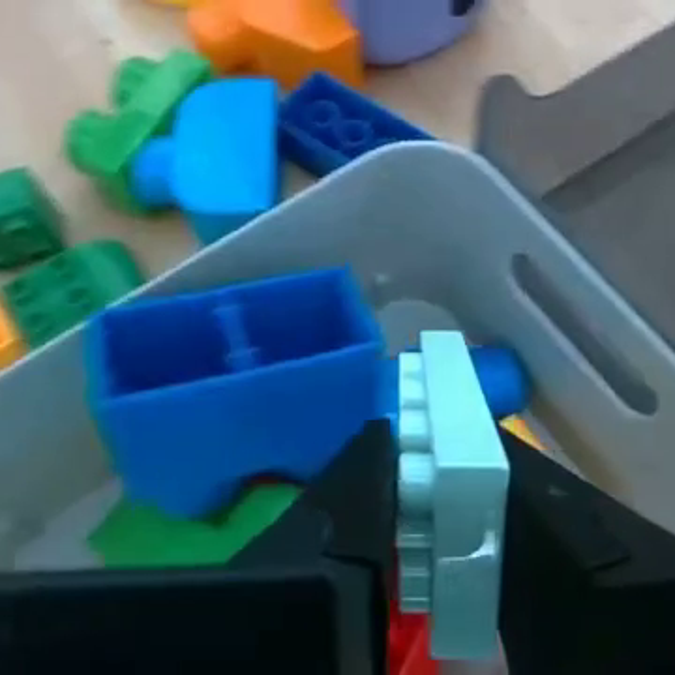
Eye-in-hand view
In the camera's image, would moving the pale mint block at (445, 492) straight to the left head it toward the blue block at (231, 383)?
Yes.
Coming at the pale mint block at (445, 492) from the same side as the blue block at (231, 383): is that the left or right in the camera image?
Left.
